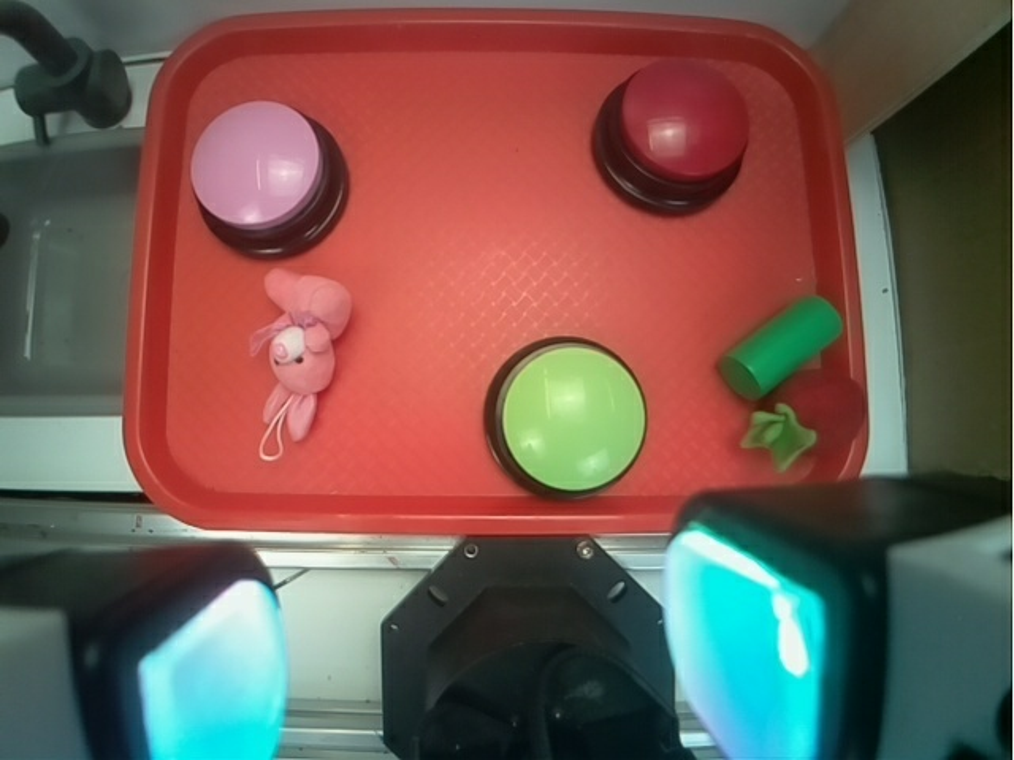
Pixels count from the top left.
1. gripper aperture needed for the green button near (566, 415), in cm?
7.2
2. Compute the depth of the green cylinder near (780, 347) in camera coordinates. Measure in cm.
27.0
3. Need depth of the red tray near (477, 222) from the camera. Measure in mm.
298
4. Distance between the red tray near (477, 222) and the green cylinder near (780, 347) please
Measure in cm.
17.8
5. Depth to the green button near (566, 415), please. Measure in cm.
25.9
